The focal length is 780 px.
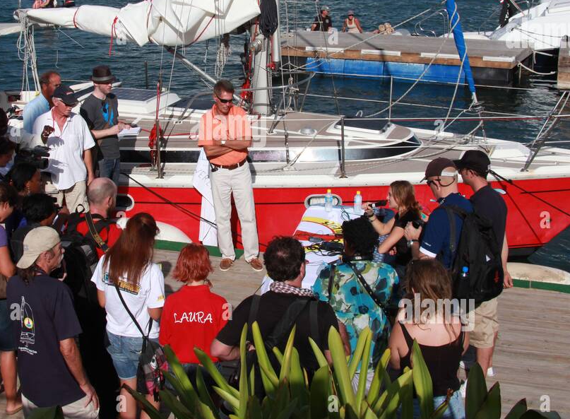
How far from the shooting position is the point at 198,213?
1034 centimetres

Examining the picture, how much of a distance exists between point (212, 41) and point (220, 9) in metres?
20.3

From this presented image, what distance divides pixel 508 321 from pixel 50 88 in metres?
5.15

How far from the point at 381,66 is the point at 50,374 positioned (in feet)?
69.1

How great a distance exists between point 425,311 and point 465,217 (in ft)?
3.75

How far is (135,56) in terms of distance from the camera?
2835cm

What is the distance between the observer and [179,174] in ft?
33.9

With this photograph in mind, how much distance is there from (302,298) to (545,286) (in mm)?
4237

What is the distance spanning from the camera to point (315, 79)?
26.7m

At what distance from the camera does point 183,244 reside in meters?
8.92

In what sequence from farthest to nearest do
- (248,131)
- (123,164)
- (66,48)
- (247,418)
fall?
(66,48) > (123,164) > (248,131) > (247,418)

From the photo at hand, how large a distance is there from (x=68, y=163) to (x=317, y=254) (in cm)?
284

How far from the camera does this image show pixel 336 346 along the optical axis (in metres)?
3.71

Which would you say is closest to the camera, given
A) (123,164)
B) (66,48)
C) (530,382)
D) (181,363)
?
(181,363)

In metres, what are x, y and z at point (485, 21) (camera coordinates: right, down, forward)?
(8.70, -8.18, 34.16)

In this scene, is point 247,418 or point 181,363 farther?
point 181,363

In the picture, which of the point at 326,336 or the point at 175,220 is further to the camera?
the point at 175,220

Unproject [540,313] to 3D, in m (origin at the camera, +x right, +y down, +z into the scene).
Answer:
(2.33, 0.94, 7.39)

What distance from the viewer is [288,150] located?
408 inches

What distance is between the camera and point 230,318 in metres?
4.76

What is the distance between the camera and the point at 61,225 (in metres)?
5.62

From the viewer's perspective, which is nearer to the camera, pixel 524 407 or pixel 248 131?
pixel 524 407

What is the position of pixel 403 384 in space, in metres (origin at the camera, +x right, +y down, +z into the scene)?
(0.54, 0.80, 3.68)
